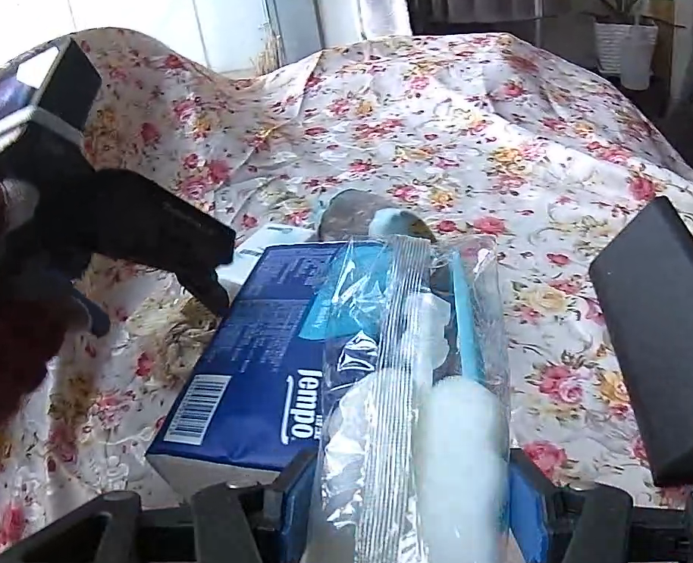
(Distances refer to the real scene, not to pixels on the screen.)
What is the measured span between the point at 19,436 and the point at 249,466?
0.663ft

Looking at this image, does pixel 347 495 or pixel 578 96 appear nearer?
pixel 347 495

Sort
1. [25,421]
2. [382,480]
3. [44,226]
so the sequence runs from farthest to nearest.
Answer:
[25,421]
[44,226]
[382,480]

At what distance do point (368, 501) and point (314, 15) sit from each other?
1.405 metres

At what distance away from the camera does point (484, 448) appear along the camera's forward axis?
4.77 inches

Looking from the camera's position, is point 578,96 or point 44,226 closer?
point 44,226

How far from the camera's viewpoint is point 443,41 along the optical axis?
0.701 metres

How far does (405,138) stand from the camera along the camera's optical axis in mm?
553

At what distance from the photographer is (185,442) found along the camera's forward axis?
0.223m

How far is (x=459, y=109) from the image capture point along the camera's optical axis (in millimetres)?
560

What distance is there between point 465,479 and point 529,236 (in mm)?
299

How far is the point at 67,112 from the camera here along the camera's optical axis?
216 millimetres

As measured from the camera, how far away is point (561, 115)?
54.5cm

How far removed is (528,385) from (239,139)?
0.369 metres

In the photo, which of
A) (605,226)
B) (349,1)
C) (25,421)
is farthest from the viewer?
(349,1)

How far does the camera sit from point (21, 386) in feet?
0.636

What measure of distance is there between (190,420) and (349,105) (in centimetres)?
48.3

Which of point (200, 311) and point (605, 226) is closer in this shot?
point (200, 311)

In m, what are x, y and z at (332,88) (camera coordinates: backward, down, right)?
(-0.653, -0.232, -0.020)

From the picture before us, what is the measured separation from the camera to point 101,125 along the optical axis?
44.4cm

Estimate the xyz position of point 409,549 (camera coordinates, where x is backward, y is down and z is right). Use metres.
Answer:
(-0.108, 0.056, 0.012)

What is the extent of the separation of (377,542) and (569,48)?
1.203 meters

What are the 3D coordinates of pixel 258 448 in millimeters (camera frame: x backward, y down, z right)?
(-213, 64, -35)
